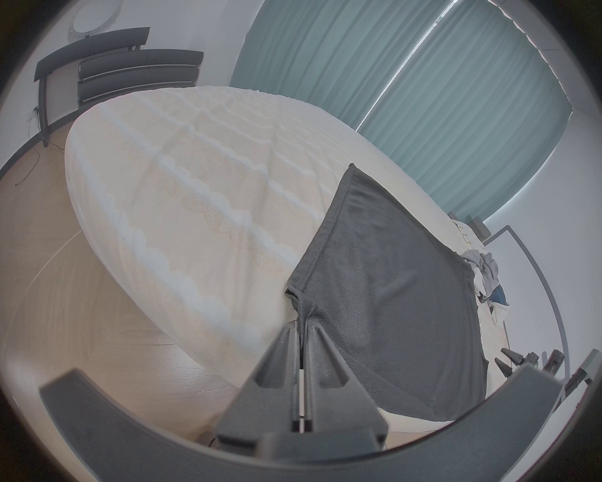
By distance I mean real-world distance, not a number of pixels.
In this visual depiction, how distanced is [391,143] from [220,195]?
66.85 inches

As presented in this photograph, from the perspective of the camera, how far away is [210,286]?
4.07 inches

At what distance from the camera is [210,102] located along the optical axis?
0.871 ft

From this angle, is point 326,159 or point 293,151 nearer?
point 293,151

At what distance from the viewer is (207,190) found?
141 mm

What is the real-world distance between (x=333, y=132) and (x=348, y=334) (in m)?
0.716

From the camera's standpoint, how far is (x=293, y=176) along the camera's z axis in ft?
0.740

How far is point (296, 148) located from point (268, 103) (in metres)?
0.339

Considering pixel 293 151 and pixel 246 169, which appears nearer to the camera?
pixel 246 169

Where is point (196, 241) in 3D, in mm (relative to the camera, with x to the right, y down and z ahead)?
(-81, 0, 113)

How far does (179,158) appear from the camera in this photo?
0.145 meters

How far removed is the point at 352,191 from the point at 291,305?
243mm

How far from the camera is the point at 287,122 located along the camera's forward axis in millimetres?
384

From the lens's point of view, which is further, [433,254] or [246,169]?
[433,254]

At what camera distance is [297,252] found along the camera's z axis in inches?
6.06

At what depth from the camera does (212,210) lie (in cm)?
13.3

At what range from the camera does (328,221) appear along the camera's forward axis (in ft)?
0.656

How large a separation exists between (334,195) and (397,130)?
156.3 cm

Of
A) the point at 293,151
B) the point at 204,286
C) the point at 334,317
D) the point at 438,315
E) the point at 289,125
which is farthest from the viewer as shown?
the point at 289,125

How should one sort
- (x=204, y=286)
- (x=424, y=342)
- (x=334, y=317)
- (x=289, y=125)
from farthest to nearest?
1. (x=289, y=125)
2. (x=424, y=342)
3. (x=334, y=317)
4. (x=204, y=286)

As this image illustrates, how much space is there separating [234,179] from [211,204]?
0.045 metres

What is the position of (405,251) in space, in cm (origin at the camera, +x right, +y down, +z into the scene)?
(18.1, 1.6, 25.0)

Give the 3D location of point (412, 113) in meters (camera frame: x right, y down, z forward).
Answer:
(0.993, -1.133, 1.022)
